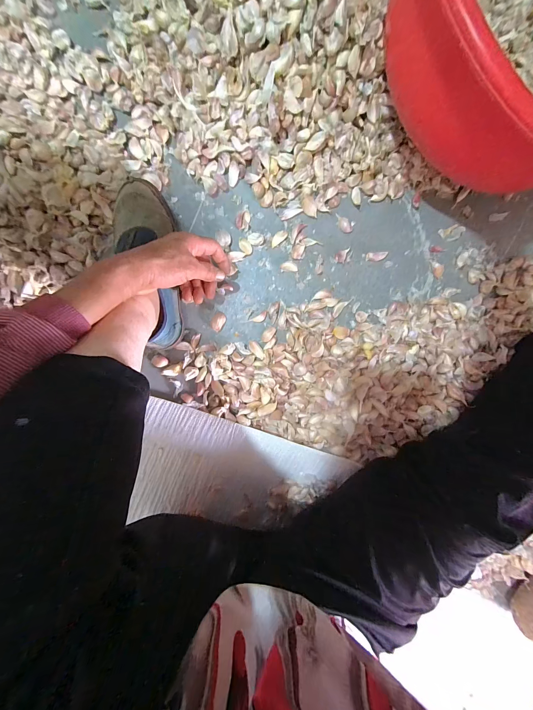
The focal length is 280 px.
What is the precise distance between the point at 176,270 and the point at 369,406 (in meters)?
0.335

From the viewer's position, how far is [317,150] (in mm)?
393

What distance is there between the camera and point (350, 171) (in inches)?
16.01

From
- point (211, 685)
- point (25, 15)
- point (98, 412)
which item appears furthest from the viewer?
point (25, 15)

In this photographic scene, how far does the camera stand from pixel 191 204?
1.374ft

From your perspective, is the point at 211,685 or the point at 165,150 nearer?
the point at 211,685

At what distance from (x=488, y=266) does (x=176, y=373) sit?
531mm

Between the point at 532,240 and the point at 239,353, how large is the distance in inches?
20.61

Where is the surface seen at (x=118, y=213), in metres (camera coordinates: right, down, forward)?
(-0.207, -0.197, 0.386)

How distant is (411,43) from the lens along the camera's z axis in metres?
0.283

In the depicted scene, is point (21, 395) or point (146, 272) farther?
point (146, 272)

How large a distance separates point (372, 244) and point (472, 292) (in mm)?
184

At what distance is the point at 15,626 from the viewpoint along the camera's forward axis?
0.583 feet

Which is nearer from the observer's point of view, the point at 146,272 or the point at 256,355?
the point at 146,272

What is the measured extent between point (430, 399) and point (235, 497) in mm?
349

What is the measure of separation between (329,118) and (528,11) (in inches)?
9.83

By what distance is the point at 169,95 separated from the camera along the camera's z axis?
39.2cm

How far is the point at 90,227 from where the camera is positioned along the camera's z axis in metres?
0.405

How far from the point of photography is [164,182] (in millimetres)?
410

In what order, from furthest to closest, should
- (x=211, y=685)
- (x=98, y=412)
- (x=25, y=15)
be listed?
(x=25, y=15) → (x=98, y=412) → (x=211, y=685)

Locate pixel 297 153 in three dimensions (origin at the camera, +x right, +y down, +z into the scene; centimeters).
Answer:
(4.4, -28.8, 39.5)

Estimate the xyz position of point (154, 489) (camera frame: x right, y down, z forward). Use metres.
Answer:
(-0.182, 0.218, 0.448)

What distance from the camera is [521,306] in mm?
444
